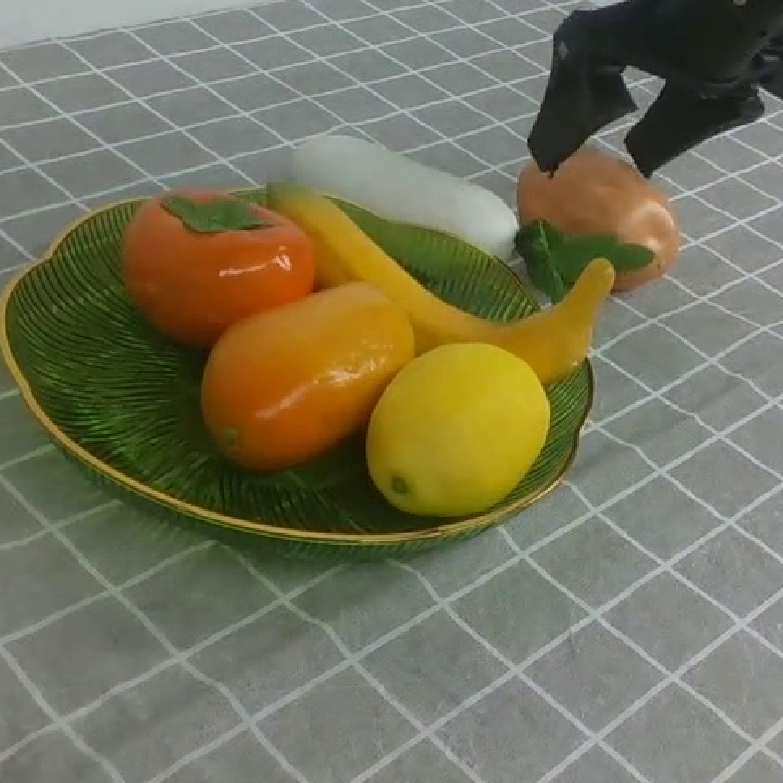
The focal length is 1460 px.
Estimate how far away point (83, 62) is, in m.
0.945
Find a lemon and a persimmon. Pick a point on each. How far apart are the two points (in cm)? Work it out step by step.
Lemon: pixel (456, 430), depth ≈ 57.9 cm
Persimmon: pixel (219, 260), depth ≈ 64.6 cm
Gap across the image ≈ 12.5 cm
Depth gap = 64.6 − 57.9 = 6.7 cm
Distance = √(gap across the image² + depth gap²) = √(12.5² + 6.7²) = 14.2 cm
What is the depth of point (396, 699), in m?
0.541
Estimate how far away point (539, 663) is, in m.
0.572
